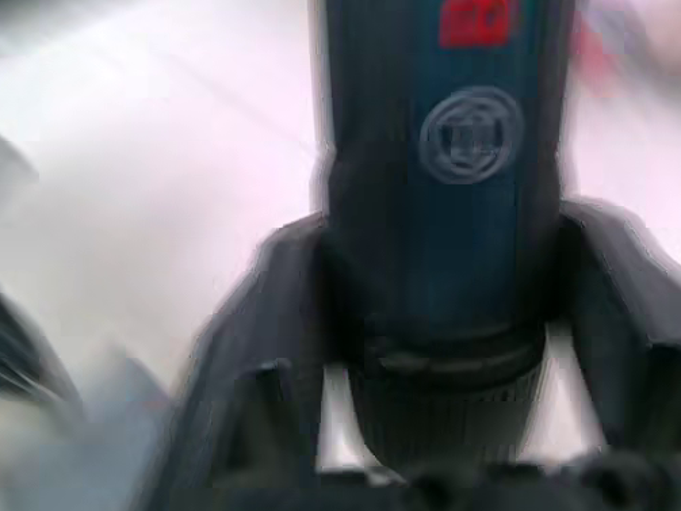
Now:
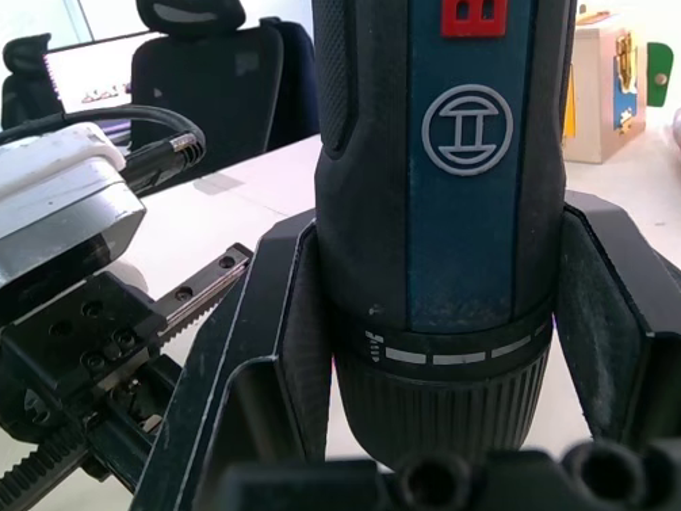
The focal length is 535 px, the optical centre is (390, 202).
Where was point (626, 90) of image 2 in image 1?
out of view
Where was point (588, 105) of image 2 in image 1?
out of view
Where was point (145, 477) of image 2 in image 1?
on the gripper
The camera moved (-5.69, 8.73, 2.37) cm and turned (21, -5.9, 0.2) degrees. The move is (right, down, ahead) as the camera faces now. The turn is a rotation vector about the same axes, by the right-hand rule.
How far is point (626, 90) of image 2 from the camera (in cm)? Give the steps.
Match in image 1: out of view, so can't triangulate
Estimated depth ≈ 52.4 cm
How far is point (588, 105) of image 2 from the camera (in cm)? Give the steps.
Match in image 1: out of view, so can't triangulate
Estimated depth ≈ 50.2 cm
